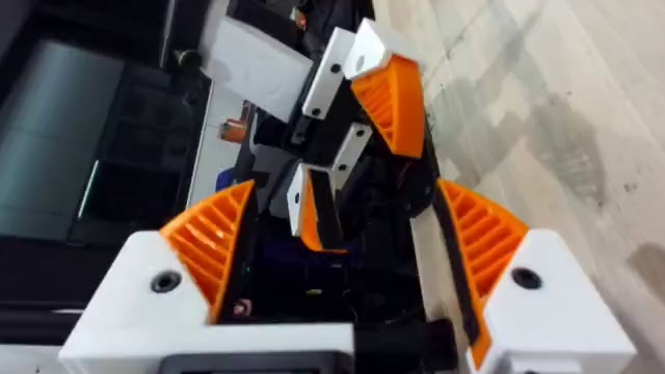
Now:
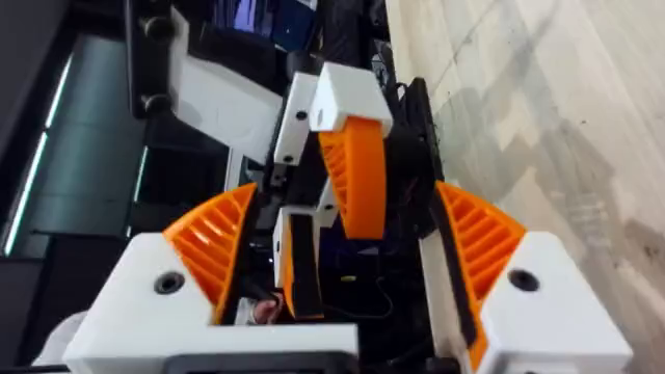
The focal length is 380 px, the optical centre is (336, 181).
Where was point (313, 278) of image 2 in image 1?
[335, 223]
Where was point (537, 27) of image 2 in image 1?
[526, 22]
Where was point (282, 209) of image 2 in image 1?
[301, 164]
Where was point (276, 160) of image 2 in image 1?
[305, 113]
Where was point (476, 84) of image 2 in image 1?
[468, 74]
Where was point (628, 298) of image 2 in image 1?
[613, 228]
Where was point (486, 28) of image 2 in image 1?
[478, 27]
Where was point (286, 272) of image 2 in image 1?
[306, 218]
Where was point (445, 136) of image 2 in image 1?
[438, 122]
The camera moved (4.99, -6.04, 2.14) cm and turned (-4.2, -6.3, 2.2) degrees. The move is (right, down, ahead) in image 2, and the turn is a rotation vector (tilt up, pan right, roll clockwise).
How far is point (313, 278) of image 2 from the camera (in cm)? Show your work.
Same point in image 1: (335, 223)
Lens distortion: small
With the camera's turn undone = (335, 223) rotated by (4.2, 6.3, -2.2) degrees = (378, 194)
Parallax in y = 194 - 278 = -84 px
Pixels from centre = 194 - 181 = 13 px
Depth = (focal length * move down - pixels from centre * move ahead) / parallax = (380 * (-6.04) - 13 * 2.14) / (-84) = (-2295.2 - 27.82) / (-84) = -2323.02 / (-84) = 27.7 cm
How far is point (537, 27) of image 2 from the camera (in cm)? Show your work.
Same point in image 1: (526, 22)
Lens distortion: small
With the camera's turn undone = (526, 22) rotated by (4.2, 6.3, -2.2) degrees = (582, -33)
Parallax in y = -33 - 27 = -60 px
Pixels from centre = -33 - 181 = -214 px
Depth = (focal length * move down - pixels from centre * move ahead) / parallax = (380 * (-6.04) - (-214) * 2.14) / (-60) = (-2295.2 - (-457.96)) / (-60) = -1837.24 / (-60) = 30.6 cm
